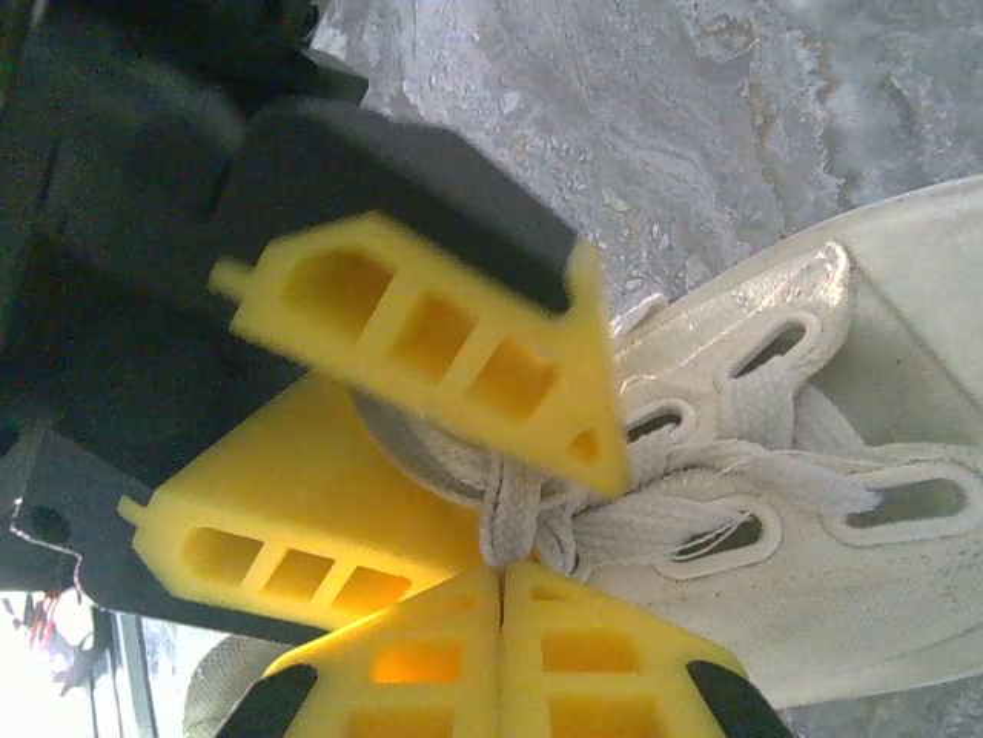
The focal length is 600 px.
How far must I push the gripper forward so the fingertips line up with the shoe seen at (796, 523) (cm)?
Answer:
1.4
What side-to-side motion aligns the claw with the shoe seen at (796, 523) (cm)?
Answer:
right: 5.2
